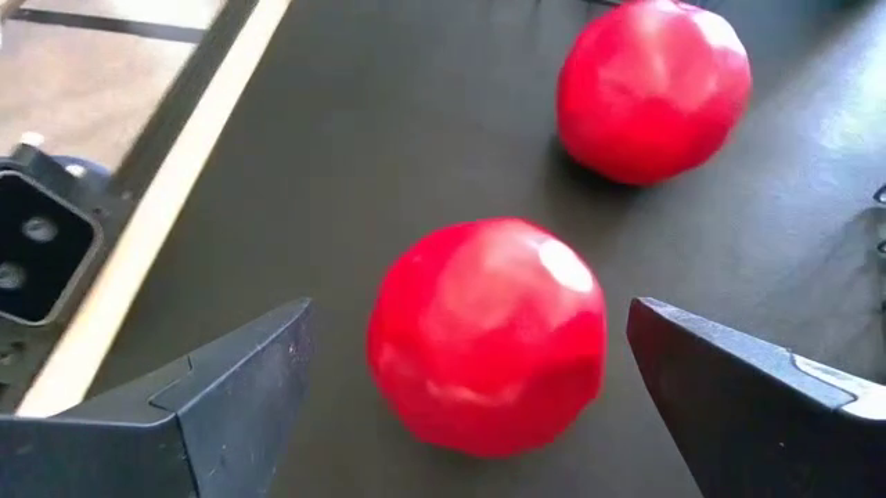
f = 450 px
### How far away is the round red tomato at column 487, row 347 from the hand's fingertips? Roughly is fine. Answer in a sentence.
The Euclidean distance from the gripper fingertips to the round red tomato at column 487, row 347 is 1 cm.

